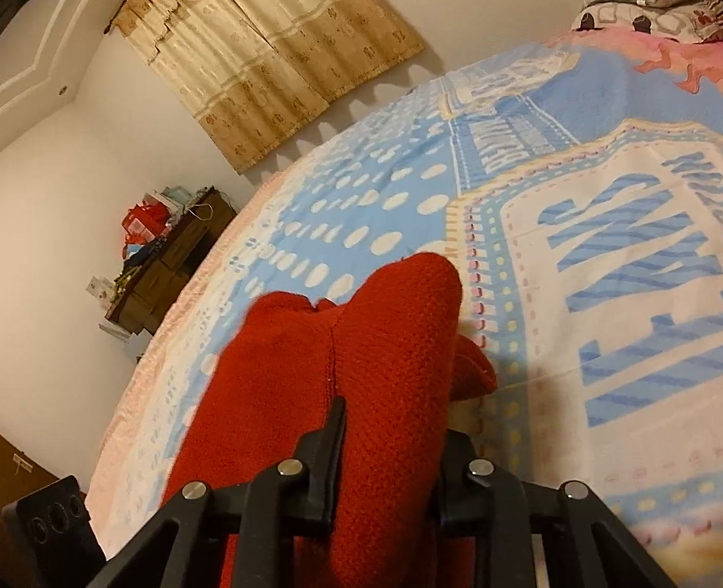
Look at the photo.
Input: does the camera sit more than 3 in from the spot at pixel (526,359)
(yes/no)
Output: yes
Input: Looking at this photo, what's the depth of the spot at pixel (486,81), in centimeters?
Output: 50.6 cm
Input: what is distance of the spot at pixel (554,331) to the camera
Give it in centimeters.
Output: 13.2 cm
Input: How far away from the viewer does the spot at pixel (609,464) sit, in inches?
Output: 3.1 in
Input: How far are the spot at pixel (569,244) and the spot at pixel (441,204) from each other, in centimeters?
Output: 13.0 cm
